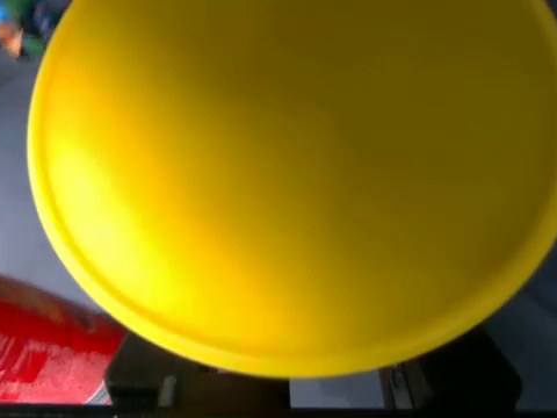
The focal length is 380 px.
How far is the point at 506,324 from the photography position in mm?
291

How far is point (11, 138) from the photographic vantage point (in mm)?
364

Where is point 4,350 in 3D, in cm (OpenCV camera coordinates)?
(-10.2, 5.2, 13.6)

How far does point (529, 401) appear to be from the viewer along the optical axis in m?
0.269

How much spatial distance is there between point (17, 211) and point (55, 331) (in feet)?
0.698

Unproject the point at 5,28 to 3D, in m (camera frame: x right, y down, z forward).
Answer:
(-0.268, -0.177, 0.361)

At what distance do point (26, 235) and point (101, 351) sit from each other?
7.40 inches

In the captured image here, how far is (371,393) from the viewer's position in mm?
267

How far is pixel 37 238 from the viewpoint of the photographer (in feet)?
1.038

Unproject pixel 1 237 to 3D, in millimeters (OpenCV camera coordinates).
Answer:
(-238, 24, 316)

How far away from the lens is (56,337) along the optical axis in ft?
0.551

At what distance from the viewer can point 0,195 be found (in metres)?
0.335

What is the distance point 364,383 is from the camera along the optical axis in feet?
0.885

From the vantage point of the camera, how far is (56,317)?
0.173 m

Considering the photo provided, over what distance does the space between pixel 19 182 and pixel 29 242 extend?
0.065 metres
